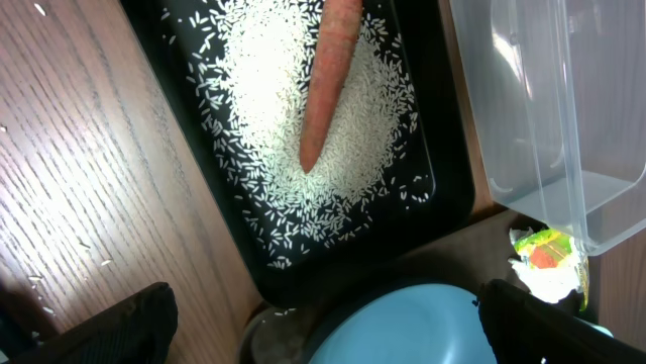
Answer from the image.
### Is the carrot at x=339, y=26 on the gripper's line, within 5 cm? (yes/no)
no

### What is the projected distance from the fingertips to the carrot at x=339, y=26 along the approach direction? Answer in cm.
about 16.7 cm

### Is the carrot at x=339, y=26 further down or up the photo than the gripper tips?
up

